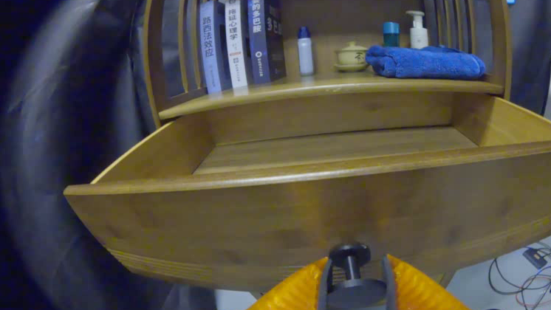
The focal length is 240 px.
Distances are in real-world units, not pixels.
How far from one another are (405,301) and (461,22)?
0.534 m

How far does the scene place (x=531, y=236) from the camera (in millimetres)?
107

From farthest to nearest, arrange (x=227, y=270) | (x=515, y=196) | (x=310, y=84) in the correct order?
(x=310, y=84), (x=227, y=270), (x=515, y=196)

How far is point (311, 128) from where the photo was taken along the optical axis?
444 millimetres

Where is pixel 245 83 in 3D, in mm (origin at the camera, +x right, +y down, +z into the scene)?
(-73, -173, 498)

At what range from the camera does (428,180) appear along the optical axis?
10.3cm

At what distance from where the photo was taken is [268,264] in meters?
0.153

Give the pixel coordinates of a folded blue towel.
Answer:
[425, 63]

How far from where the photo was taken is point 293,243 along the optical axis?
0.138 meters

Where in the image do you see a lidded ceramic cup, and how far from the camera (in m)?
(351, 57), 0.475 m

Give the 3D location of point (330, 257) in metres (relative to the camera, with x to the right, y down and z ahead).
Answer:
(0.030, 0.073, 0.134)

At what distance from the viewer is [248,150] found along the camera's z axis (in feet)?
1.488

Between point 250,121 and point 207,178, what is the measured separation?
0.338 meters

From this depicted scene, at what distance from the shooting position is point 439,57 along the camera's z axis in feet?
0.923

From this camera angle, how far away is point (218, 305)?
586 mm

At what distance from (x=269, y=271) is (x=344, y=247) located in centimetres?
6.4

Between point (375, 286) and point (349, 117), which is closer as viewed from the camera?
point (375, 286)

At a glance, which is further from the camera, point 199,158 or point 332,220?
point 199,158

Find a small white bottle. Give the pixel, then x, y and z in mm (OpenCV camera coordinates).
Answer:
(305, 51), at (51, -274, 512)

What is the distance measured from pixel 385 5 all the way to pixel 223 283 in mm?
734
